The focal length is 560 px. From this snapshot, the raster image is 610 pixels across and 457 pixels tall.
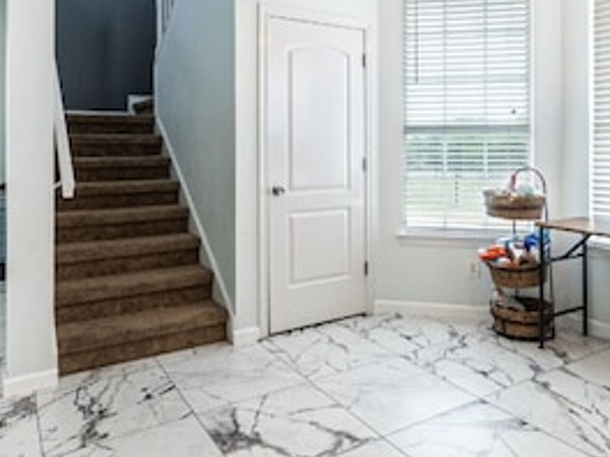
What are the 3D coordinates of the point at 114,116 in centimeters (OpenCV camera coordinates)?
(-181, -111, 531)

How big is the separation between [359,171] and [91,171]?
7.17ft

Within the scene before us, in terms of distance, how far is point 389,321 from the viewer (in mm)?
4094

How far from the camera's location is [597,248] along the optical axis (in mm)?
3700

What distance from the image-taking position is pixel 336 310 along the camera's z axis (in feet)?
13.5

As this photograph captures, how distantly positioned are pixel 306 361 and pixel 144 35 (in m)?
4.58

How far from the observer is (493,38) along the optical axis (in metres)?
3.85

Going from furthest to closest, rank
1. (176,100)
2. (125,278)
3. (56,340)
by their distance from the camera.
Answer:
(176,100) > (125,278) > (56,340)

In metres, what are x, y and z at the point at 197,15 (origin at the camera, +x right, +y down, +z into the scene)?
(-0.82, -1.65, 4.13)

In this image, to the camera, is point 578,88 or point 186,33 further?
point 186,33

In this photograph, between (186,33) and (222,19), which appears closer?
(222,19)

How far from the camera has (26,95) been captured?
290cm

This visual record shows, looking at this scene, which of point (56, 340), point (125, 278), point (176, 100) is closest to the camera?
point (56, 340)

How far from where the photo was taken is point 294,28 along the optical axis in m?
3.68

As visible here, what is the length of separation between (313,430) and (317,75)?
2299 millimetres

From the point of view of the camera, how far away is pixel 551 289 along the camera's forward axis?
12.9 ft

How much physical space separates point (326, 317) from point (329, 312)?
0.04 m

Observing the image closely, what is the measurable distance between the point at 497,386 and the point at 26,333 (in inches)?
97.5

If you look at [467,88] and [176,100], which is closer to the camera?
[467,88]

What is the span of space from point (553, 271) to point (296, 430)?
2268 millimetres

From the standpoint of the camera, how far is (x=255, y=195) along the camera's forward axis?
3.72m

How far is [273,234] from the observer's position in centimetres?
380

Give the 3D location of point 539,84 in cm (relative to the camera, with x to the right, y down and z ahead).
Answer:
(166, -103, 377)
